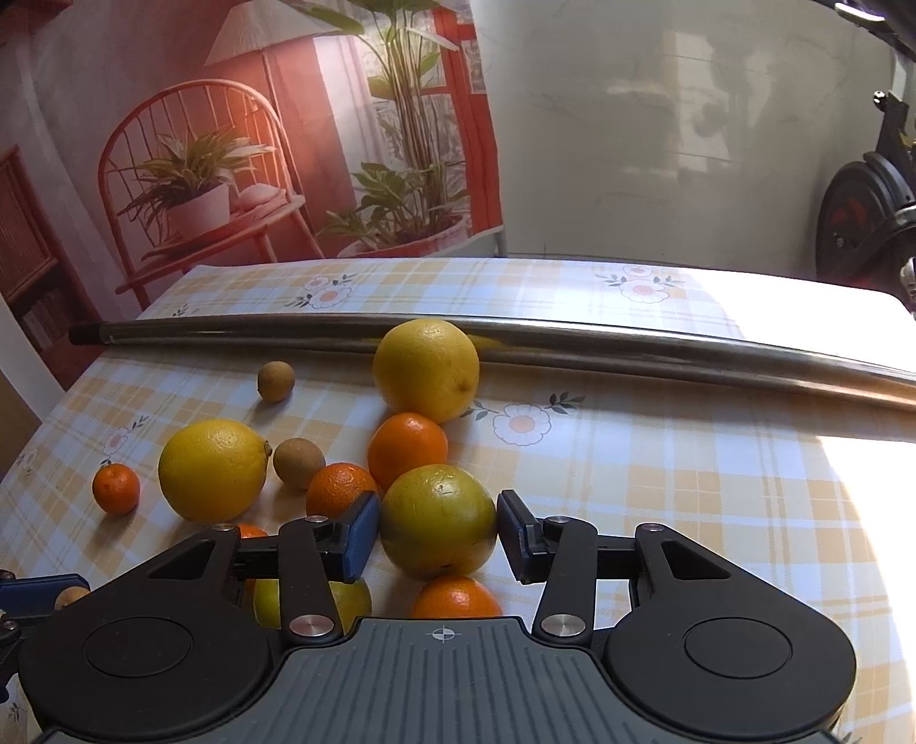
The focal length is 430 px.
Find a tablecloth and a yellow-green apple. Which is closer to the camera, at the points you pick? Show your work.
Tablecloth: pixel (687, 487), depth ≈ 17.8 cm
Yellow-green apple: pixel (438, 521), depth ≈ 12.6 cm
Compare the depths: 12.6 < 17.8
Answer: yellow-green apple
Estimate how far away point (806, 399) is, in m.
0.19
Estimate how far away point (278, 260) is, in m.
0.87
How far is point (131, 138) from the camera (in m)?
0.56
